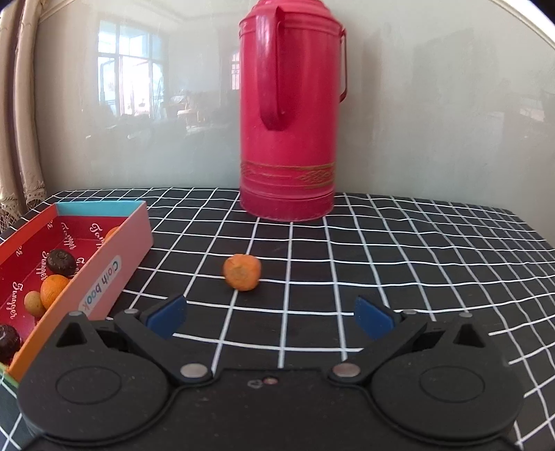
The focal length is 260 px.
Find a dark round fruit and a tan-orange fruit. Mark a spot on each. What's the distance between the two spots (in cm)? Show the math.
Dark round fruit: at (60, 262), depth ≈ 21.0 cm
Tan-orange fruit: at (241, 270), depth ≈ 21.7 cm
Offset across the image ≈ 20.3 cm
Depth offset = 21.7 − 21.0 = 0.7 cm
Straight-line distance = √(offset across the image² + depth offset²) = √(20.3² + 0.7²) = 20.3 cm
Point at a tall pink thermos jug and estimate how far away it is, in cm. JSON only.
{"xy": [290, 58], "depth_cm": 24.5}
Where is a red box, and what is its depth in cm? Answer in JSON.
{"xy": [76, 227], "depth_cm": 28.1}
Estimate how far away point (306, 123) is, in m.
0.292
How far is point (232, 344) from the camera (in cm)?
17.7
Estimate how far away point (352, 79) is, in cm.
37.4
